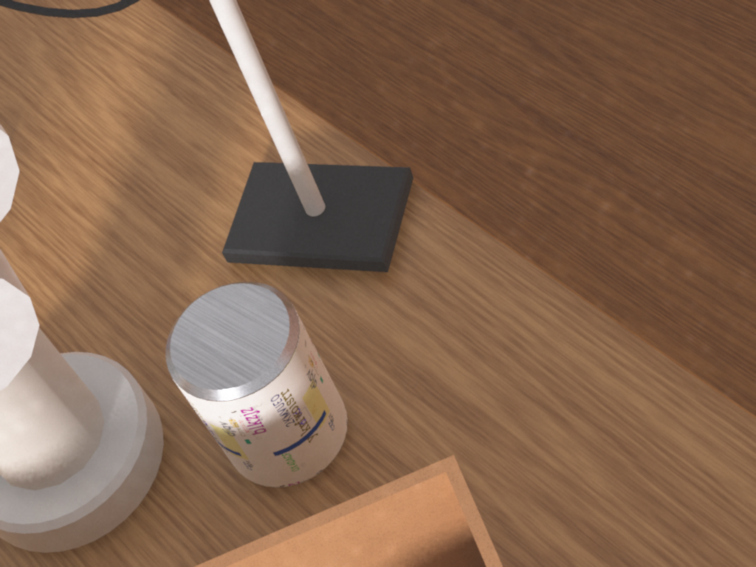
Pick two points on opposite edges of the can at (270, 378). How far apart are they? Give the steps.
Physical size ≈ 7.1 cm
Edge pixels: (200, 417), (317, 353)
Size in the image = √((317 − 200)² + (417 − 353)²) = 133 px
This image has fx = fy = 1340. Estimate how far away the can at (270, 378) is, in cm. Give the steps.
Depth = focal length × physical size ÷ size in the image = 1340 × 7.1 ÷ 133 = 71.5 cm
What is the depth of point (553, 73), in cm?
190.2
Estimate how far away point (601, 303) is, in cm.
166.7
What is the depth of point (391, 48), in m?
2.006
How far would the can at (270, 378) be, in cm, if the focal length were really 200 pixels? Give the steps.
Depth = focal length × physical size ÷ size in the image = 200 × 7.1 ÷ 133 = 10.7 cm
